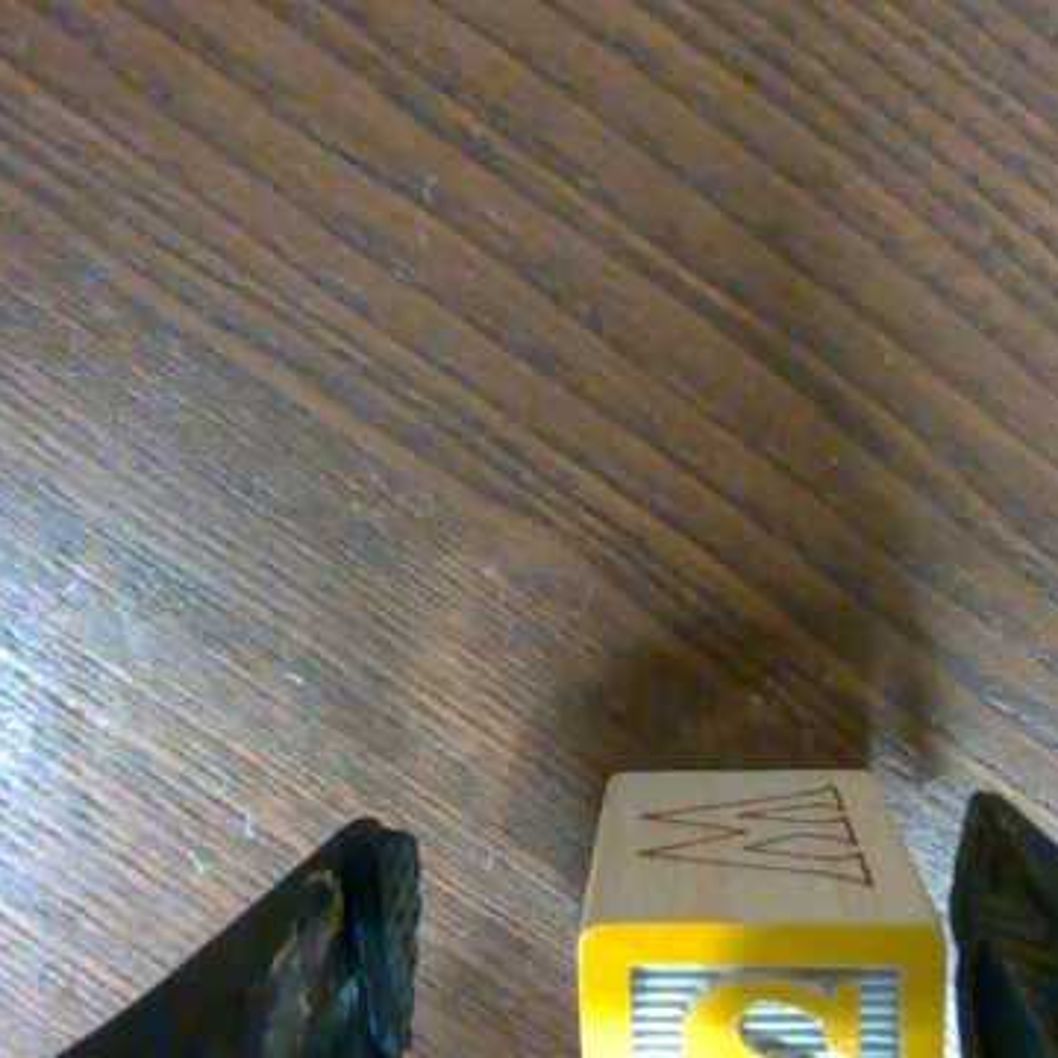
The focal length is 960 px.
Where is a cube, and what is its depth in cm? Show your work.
Pixel: (762, 927)
Edges: (586, 913), (936, 913)
Apparent span = 936 - 586 = 350 px
True span: about 2.9 cm
Distance from the camera = focal length * true span / apparent span = 960 * 2.9 / 350 = 8.0 cm
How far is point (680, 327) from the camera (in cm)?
10.4
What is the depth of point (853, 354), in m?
0.104
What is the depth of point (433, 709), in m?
0.112
